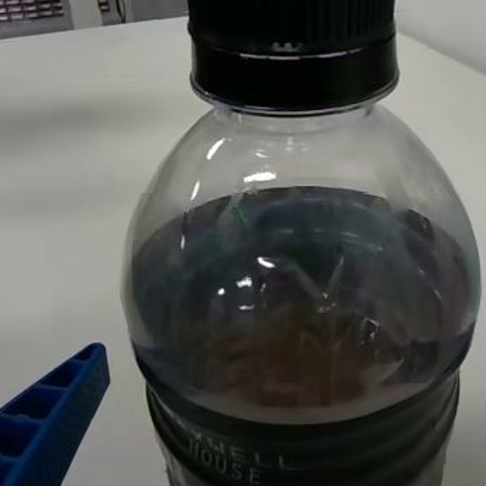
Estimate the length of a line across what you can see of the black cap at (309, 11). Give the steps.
Physical size ≈ 3.0 cm
Opposite edges: (190, 14), (391, 10)
Size in pixels = sqrt((391 - 190)^2 + (14 - 10)^2) = 201 px
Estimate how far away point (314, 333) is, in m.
0.085
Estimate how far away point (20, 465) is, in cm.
9.7
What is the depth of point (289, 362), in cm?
8.5
